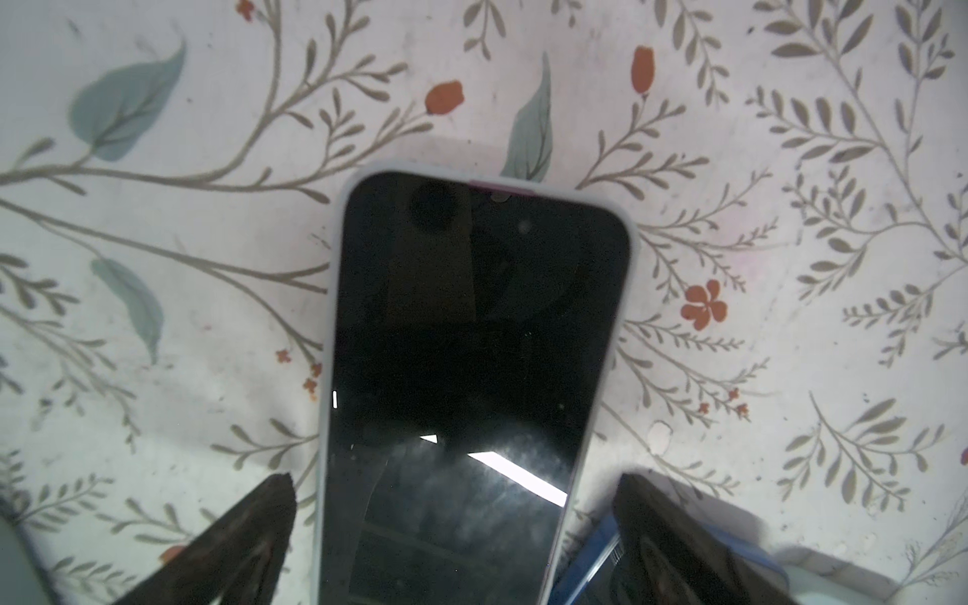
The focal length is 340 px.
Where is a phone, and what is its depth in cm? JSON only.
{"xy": [482, 271], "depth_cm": 8.4}
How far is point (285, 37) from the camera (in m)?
0.078
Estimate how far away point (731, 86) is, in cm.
8.7
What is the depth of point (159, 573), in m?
0.062
